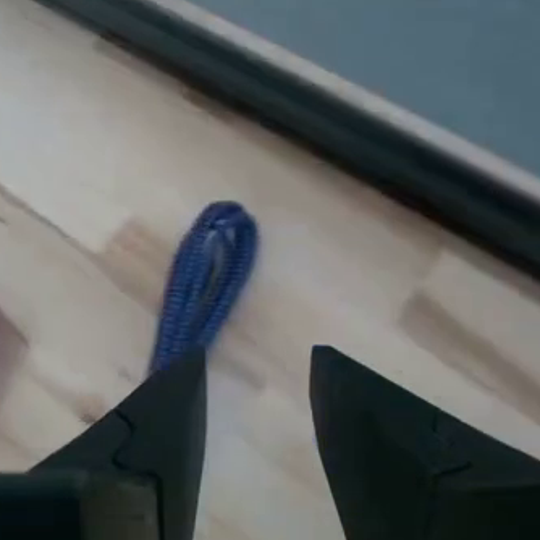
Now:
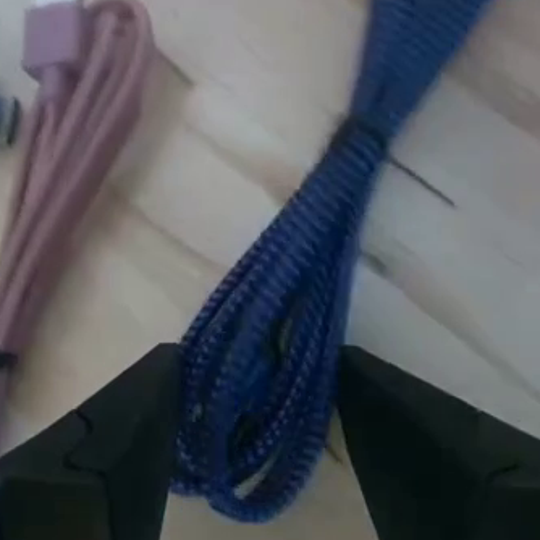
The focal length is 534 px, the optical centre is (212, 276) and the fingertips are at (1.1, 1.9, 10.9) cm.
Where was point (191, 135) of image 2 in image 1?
[27, 376]
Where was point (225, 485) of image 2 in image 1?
out of view
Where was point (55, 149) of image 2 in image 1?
out of view
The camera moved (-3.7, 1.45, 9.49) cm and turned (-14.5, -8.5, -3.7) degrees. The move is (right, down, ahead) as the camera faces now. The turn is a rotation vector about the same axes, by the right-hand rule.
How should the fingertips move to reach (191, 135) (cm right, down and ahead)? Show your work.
In image 1: (27, 376)
Lens distortion: small
With the camera's turn undone = (27, 376) rotated by (14.5, 8.5, 3.7) degrees = (113, 229)
Parallax in y = 229 - 135 = 94 px
Pixels from centre = 229 - 276 = -47 px
Depth = (focal length · move down - pixels from centre · move ahead) / parallax = (534 · 1.45 - (-47) · 9.49) / 94 = (774.3 - (-446.03)) / 94 = 1220.33 / 94 = 13.0 cm
Right of the camera = (x - centre x) · depth / focal length = (191 - 212) · 13.0 / 534 = -0.5 cm
Down from the camera = (y - centre y) · depth / focal length = (135 - 276) · 13.0 / 534 = -3.4 cm
Offset = (right, down, depth) - fingertips = (-0.5, -3.4, 13.0) - (1.1, 1.9, 10.9) = (-1.6, -5.3, 2.1) cm
Is that point where the fingertips would close? no
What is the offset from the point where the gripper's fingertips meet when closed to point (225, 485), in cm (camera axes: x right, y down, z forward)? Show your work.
In image 1: out of view, so can't triangulate
Depth by eye ≈ 10.7 cm
Right of the camera = (x - centre x) · depth / focal length = (225 - 212) · 10.7 / 534 = 0.3 cm
Down from the camera = (y - centre y) · depth / focal length = (485 - 276) · 10.7 / 534 = 4.2 cm
Offset = (right, down, depth) - fingertips = (0.3, 4.2, 10.7) - (1.1, 1.9, 10.9) = (-0.8, 2.3, -0.2) cm
Is that point where the fingertips would close? no
